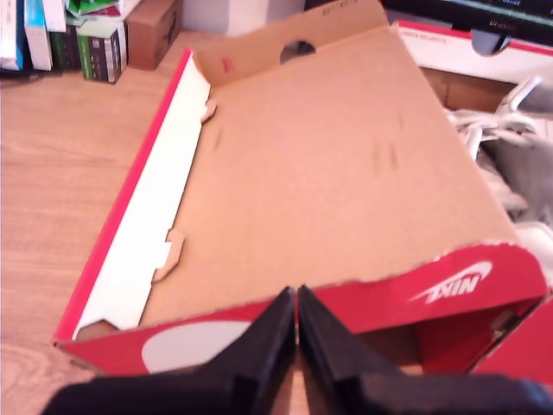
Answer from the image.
Please check if the box at pixel (102, 43)'s width goes beyond 0.028 metres. Yes or no?
Answer: yes
